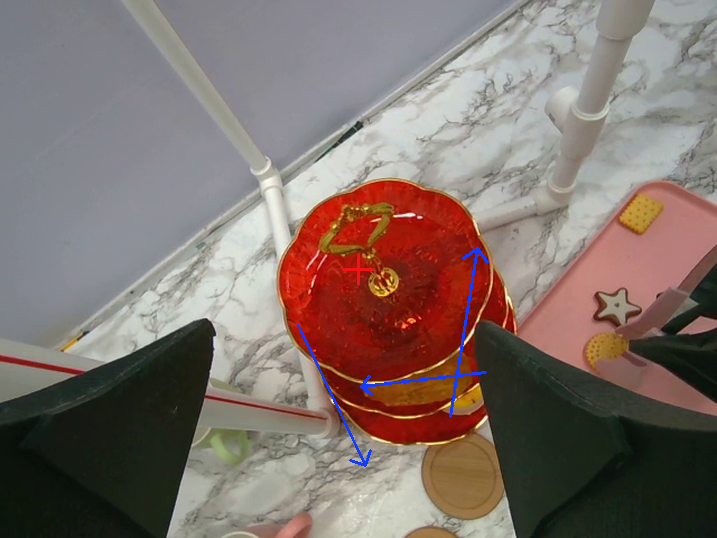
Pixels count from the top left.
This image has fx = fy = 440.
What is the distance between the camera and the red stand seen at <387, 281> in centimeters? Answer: around 34.1 centimetres
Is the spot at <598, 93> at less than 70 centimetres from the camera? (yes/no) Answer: yes
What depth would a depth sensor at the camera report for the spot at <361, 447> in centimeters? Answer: around 51.9 centimetres
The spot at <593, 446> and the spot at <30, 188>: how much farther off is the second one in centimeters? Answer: around 42.6 centimetres
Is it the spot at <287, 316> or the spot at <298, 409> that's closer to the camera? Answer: the spot at <287, 316>
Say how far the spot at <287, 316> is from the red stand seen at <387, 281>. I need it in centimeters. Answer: around 8.0 centimetres
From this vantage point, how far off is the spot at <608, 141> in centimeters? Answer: around 58.4 centimetres
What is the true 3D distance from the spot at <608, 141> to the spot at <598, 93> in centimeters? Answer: around 22.9 centimetres
